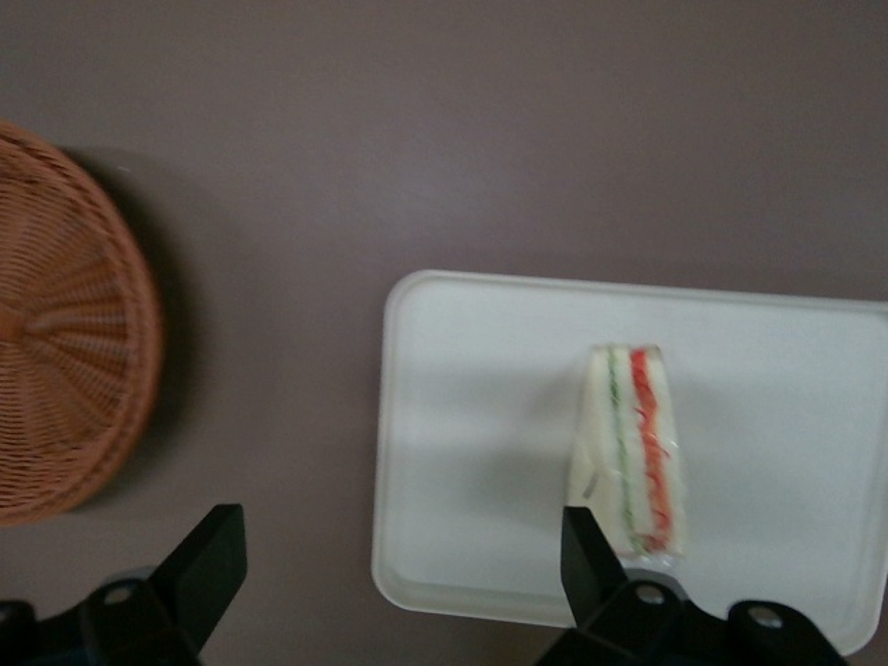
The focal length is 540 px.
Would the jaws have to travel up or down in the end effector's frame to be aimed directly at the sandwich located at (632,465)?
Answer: Down
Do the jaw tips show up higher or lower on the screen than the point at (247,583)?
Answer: Higher
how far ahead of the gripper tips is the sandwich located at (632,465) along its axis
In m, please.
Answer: Approximately 0.186m
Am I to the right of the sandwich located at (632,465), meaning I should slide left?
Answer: No
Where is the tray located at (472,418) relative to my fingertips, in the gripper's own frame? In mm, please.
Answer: Right: 32mm, down: 46mm, forward: 238mm
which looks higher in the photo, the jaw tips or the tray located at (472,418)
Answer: The tray located at (472,418)
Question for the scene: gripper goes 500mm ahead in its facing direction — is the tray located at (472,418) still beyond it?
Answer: No
